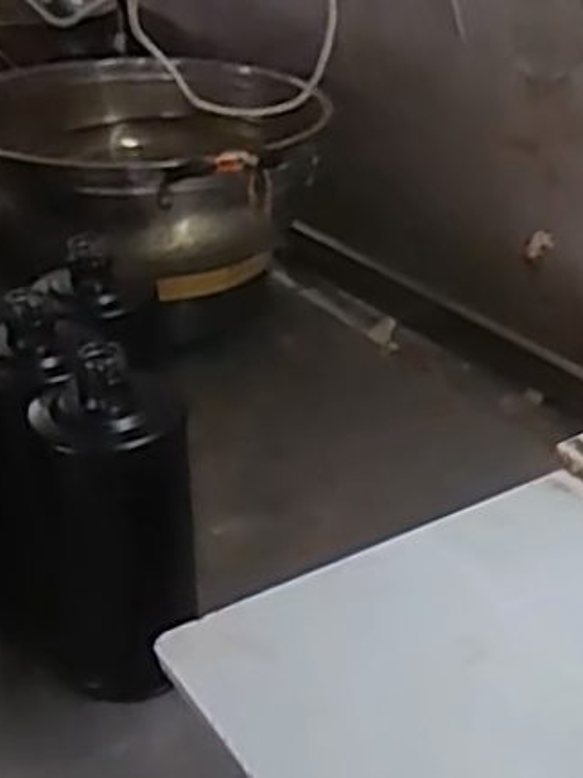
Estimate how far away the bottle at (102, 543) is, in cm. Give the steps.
Endpoints: (95, 340), (147, 699)
True size ≈ 19.8 cm
Apparent size = √((147 − 95)² + (699 − 340)²) = 363 px
Focal length ≈ 1060 px
Distance from the camera = focal length × true size / apparent size = 1060 × 19.8 / 363 = 57.8 cm
